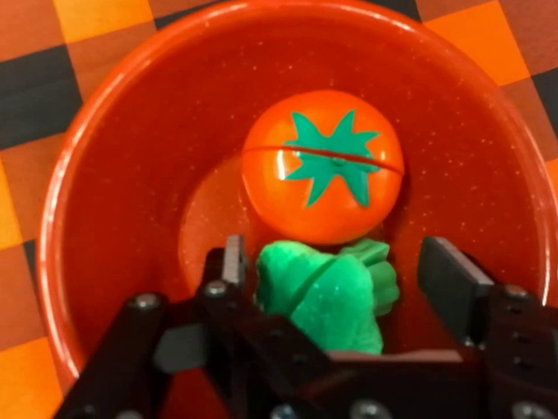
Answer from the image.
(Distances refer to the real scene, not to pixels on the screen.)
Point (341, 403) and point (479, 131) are 11 cm apart.
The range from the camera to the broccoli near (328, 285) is 13 cm.
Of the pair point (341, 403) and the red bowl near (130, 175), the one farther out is the red bowl near (130, 175).
